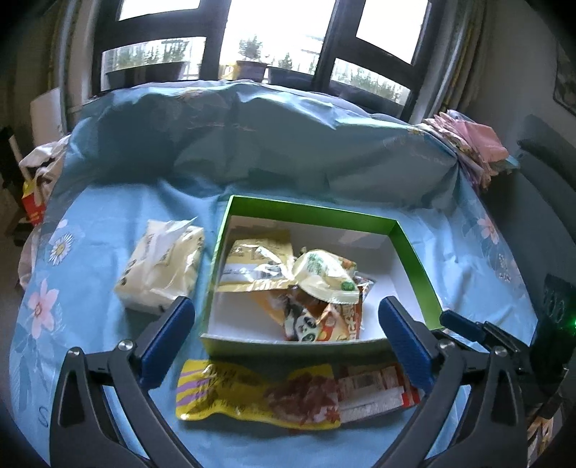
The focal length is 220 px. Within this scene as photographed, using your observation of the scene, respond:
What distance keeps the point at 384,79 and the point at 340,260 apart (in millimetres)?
1350

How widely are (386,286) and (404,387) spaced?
169mm

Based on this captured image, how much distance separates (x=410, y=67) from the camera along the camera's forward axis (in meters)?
0.905

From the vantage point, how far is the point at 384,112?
1.196 m

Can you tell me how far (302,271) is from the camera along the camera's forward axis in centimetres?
23.9

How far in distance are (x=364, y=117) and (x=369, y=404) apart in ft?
2.046

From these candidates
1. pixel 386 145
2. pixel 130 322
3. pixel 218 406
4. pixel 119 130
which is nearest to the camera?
pixel 218 406

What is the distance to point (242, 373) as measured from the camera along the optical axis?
18.1cm

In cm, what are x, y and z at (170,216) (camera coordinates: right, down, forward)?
(-19.8, -3.2, 32.9)

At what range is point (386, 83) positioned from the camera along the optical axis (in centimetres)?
104.2

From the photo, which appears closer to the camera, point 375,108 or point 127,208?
point 127,208

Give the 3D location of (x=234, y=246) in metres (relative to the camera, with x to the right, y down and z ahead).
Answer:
(-0.070, 0.013, 0.281)

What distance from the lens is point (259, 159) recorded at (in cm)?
45.5

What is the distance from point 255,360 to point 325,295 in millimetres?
98

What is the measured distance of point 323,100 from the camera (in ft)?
1.632

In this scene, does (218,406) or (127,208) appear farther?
(127,208)

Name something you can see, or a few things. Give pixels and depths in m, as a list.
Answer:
- cream tissue pack (162,266): 0.204 m
- red-and-white packet (374,390): 0.180 m
- rumpled blue duvet (288,143): 0.457 m
- green box (309,211): 0.319 m
- yellow snack bag (251,396): 0.164 m

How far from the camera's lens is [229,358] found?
19.2 centimetres
